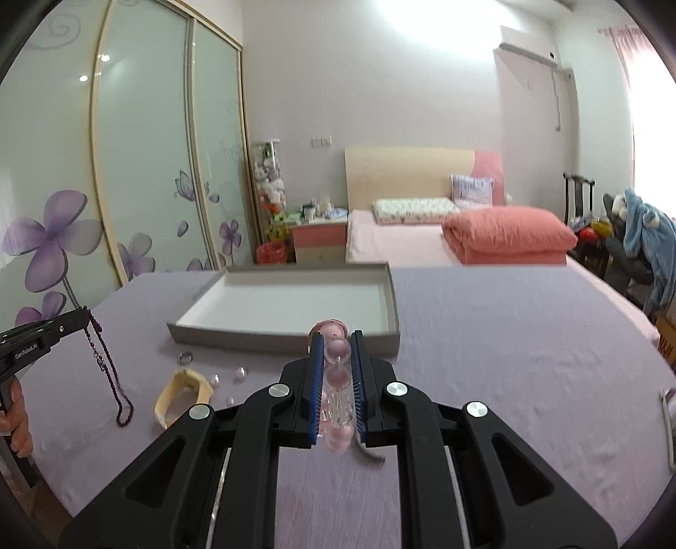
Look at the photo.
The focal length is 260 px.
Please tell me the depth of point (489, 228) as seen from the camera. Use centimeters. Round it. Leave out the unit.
108

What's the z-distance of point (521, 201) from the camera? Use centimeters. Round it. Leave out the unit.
210

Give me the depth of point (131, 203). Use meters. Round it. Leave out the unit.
0.90

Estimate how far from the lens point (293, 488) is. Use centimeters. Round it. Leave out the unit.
15

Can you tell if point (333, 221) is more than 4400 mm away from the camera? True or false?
False.

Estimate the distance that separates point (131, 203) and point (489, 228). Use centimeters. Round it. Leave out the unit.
169

